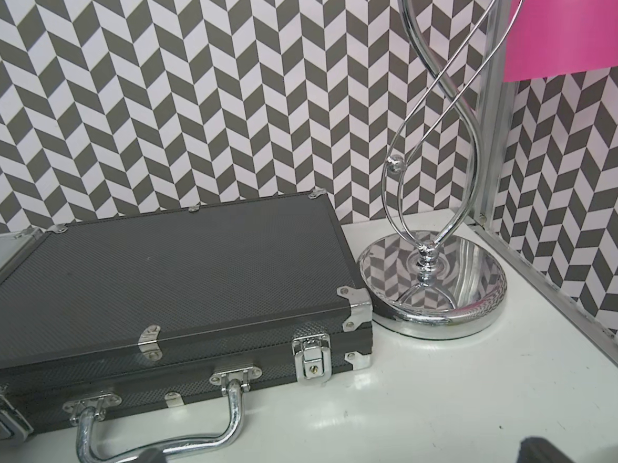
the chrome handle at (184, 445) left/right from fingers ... left by 3 inches
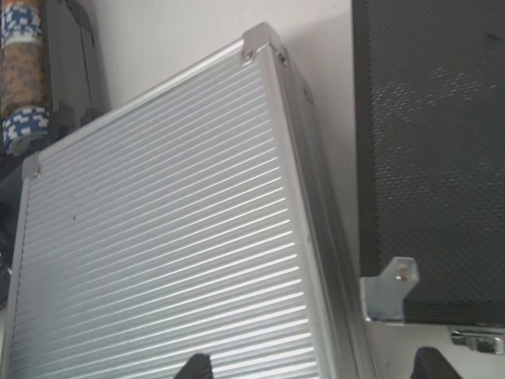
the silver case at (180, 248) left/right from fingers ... left by 2 inches
